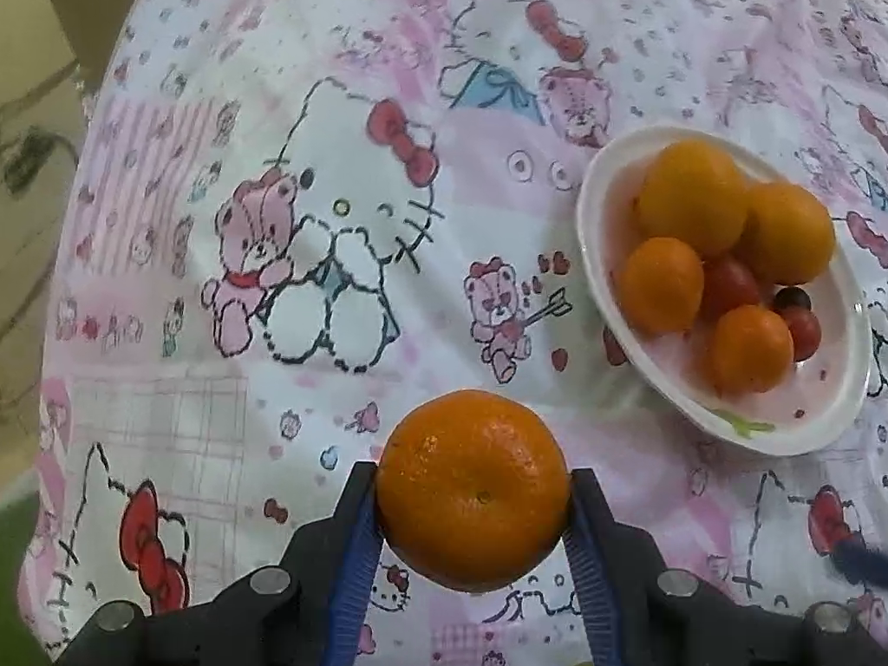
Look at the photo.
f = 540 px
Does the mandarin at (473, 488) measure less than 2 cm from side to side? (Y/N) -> N.
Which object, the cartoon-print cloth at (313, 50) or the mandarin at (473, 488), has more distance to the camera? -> The cartoon-print cloth.
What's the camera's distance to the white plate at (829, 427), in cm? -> Approx. 22.3 cm.
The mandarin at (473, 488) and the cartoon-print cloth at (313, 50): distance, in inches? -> Approx. 9.3 in.
